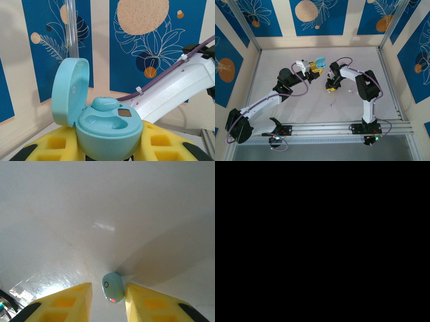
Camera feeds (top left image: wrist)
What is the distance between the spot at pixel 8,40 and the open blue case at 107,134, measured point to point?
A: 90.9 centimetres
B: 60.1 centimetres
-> B
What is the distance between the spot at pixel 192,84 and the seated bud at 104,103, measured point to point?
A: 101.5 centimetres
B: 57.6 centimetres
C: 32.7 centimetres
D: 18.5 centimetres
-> D
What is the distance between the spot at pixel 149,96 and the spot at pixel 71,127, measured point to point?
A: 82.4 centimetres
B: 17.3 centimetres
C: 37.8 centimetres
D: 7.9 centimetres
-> B
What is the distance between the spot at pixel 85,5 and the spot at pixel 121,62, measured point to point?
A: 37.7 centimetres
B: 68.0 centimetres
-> A
